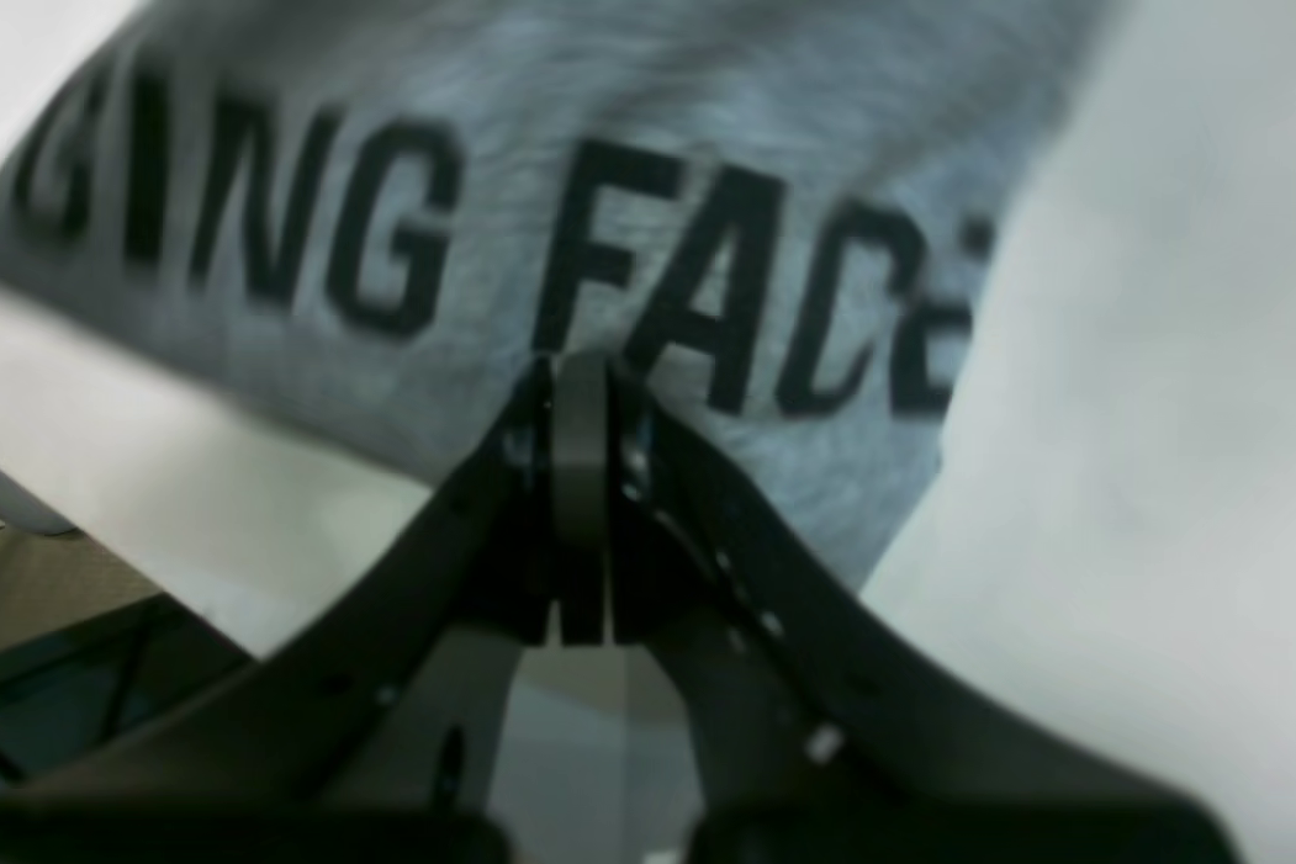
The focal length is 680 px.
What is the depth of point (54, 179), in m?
0.154
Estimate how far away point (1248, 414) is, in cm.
14.4
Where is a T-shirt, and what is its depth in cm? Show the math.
Position in the image: (359, 199)
Opposite edges: (78, 70), (975, 294)
Size in the image = sqrt((975 - 78)**2 + (294 - 70)**2) = 925 px
Physical size ~ 20.7 cm
Distance = focal length * physical size / size in the image = 680 * 20.7 / 925 = 15.2 cm
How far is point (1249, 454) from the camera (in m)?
0.145
